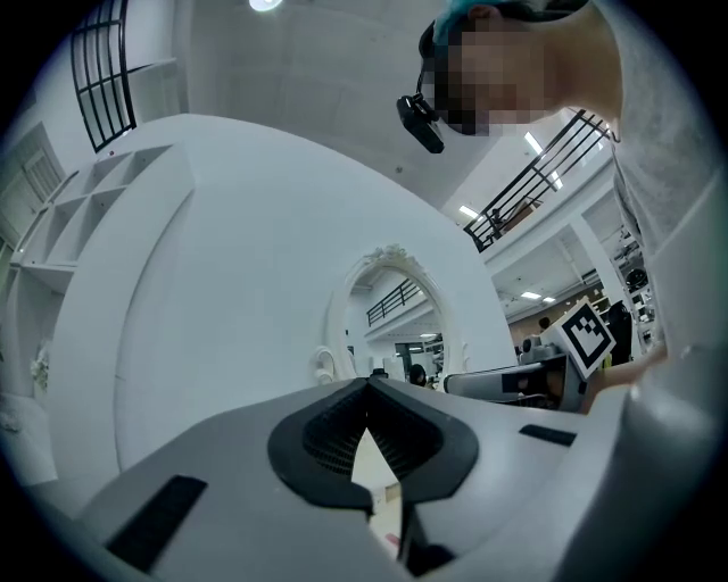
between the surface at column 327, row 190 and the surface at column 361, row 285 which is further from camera surface at column 327, row 190
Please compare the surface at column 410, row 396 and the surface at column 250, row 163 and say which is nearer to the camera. surface at column 410, row 396
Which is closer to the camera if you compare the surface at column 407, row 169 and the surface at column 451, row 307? surface at column 451, row 307
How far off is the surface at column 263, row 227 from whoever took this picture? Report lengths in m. 0.609
